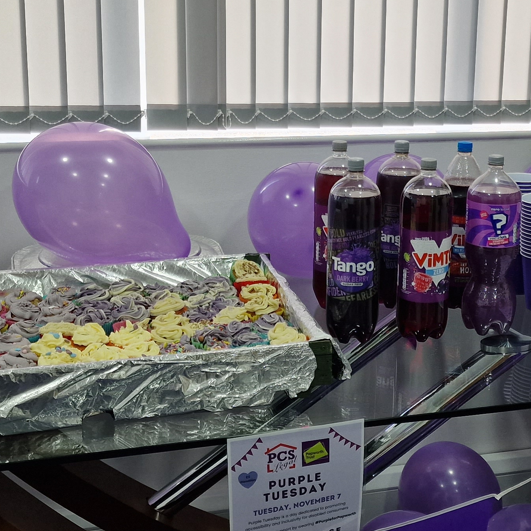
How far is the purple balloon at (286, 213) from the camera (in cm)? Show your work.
Endpoints: (295, 162), (290, 276)
True size ≈ 23.9 cm
Size in the image = √((295 − 290)² + (276 − 162)²) = 114 px
Focal length ≈ 910 px
Distance from the camera = focal length × true size ÷ size in the image = 910 × 23.9 ÷ 114 = 190.8 cm
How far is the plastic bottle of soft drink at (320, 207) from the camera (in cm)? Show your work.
Endpoints: (344, 141), (319, 304)
True size ≈ 28.5 cm
Size in the image = √((344 − 319)² + (304 − 141)²) = 165 px
Distance from the camera = focal length × true size ÷ size in the image = 910 × 28.5 ÷ 165 = 157.2 cm
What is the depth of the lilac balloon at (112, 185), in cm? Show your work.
Endpoints: (12, 195), (172, 195)
True size ≈ 30.2 cm
Size in the image = 172 − 12 = 160 px
Distance from the camera = focal length × true size ÷ size in the image = 910 × 30.2 ÷ 160 = 171.8 cm
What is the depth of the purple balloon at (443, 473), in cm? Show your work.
Endpoints: (398, 505), (495, 475)
True size ≈ 23.3 cm
Size in the image = √((495 − 398)² + (505 − 475)²) = 102 px
Distance from the camera = focal length × true size ÷ size in the image = 910 × 23.3 ÷ 102 = 207.9 cm
